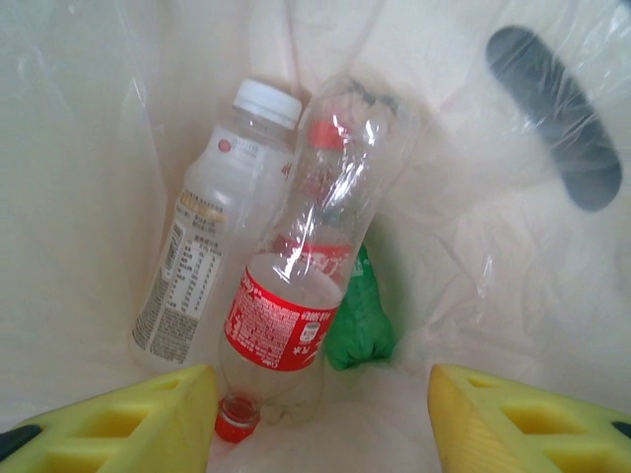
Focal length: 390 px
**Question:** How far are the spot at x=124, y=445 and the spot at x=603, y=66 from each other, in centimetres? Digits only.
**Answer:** 18.2

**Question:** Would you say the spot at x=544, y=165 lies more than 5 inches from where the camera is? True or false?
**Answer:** True

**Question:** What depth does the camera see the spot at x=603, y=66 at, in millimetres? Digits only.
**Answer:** 139

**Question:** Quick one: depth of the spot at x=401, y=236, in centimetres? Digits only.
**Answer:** 30.1

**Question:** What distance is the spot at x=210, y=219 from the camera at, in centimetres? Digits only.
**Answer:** 22.6

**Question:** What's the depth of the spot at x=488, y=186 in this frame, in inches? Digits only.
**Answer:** 8.5

